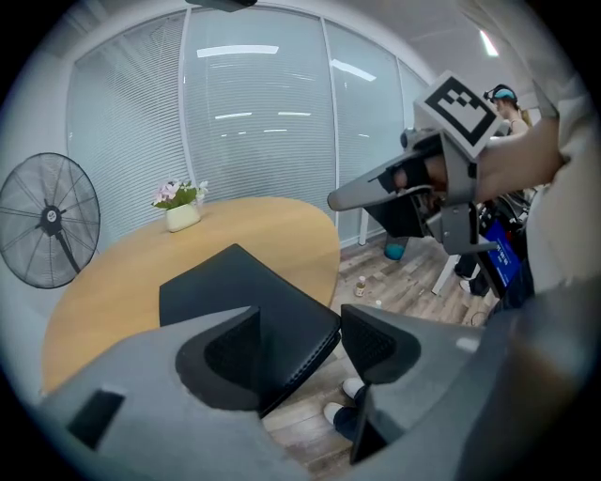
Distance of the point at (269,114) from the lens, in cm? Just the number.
78.4

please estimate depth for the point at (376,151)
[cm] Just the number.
126.9

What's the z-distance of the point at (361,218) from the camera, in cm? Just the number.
155.3

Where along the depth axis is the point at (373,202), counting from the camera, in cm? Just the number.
12.3

